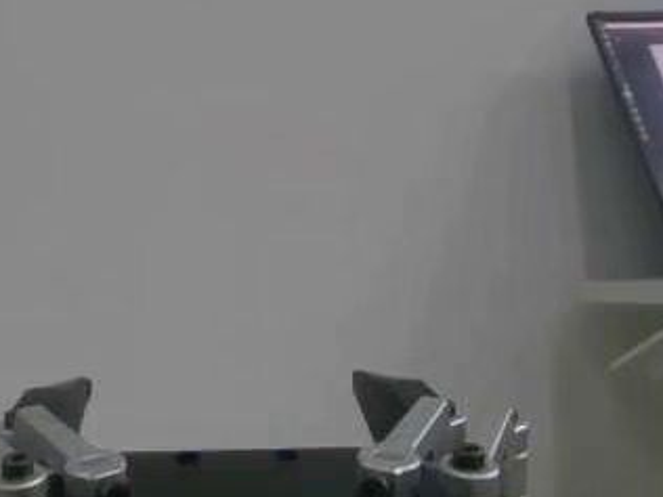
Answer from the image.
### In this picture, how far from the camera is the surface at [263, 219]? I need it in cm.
Approximately 61.1 centimeters

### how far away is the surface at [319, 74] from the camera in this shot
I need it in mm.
Approximately 631 millimeters

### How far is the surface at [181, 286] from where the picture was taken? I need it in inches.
Approximately 23.0 inches

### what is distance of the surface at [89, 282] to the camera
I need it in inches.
Approximately 22.0 inches

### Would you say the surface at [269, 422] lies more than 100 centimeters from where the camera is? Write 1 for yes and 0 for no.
0

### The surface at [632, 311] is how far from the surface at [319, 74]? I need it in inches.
Approximately 14.0 inches

